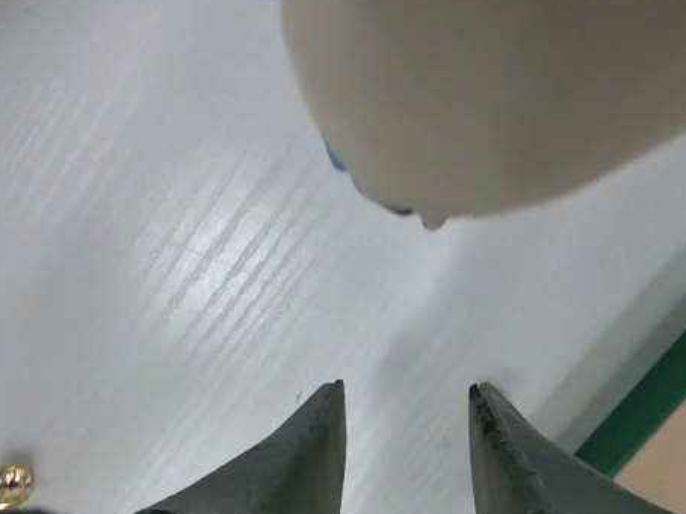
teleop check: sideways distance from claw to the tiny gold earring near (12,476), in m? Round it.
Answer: 0.11 meters to the left
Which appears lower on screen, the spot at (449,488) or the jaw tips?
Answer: the spot at (449,488)
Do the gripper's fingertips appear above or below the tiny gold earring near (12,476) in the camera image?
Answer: above
